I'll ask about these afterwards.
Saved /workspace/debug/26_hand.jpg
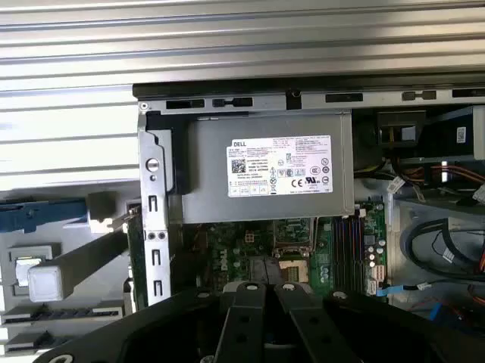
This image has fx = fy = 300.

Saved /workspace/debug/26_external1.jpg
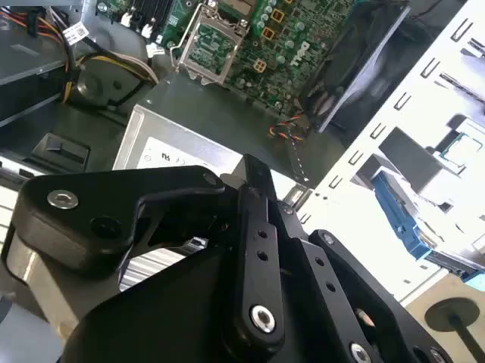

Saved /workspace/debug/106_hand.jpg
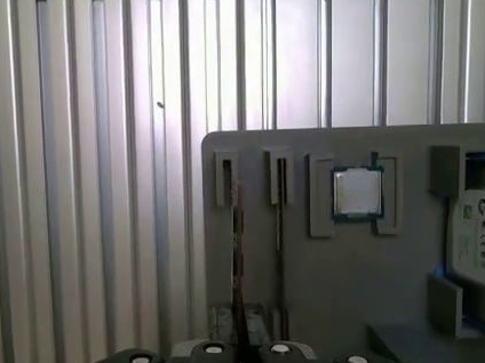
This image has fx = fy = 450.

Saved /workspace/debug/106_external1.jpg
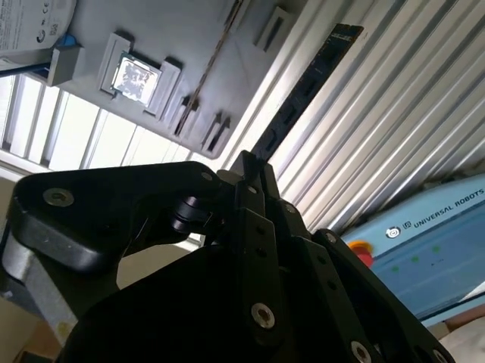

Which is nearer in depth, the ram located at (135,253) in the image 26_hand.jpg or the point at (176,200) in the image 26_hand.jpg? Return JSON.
{"estimate": "point at (176,200) in the image 26_hand.jpg"}
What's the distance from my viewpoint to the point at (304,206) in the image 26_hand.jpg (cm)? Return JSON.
{"estimate_cm": 22.5}
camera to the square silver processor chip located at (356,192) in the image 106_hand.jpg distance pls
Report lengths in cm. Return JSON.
{"estimate_cm": 31.4}
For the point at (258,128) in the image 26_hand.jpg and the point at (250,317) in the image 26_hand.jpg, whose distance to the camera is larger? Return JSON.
{"estimate": "point at (258,128) in the image 26_hand.jpg"}
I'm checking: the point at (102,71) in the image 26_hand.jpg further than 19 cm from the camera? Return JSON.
{"estimate": true}
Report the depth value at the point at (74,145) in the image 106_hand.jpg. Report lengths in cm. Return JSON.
{"estimate_cm": 31.6}
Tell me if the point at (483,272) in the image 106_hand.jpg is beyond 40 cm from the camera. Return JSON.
{"estimate": false}
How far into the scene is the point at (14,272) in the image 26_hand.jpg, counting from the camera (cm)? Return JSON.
{"estimate_cm": 36.8}
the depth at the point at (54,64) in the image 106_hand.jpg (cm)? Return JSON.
{"estimate_cm": 31.1}
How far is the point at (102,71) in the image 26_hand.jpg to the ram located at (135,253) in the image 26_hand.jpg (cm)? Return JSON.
{"estimate_cm": 23.1}
